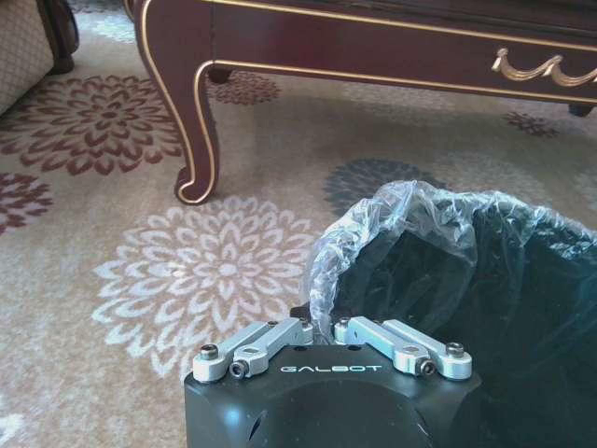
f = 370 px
Which is further off, the point at x=153, y=91 or the point at x=578, y=68?
point at x=153, y=91

Find the distance between the point at x=385, y=150 and the camera. Use centimetres. Leave out the unit.
112.7

How far does the point at x=477, y=21 lie from the point of view of this shot? Use centimetres. Leave out the unit.
61.4

Verify: the point at x=67, y=158 has smaller depth from the camera than the point at x=112, y=311.
No.

Checking: how far is the point at x=396, y=78 from my camera right now? Use centimetres. Leave out the unit.
67.1

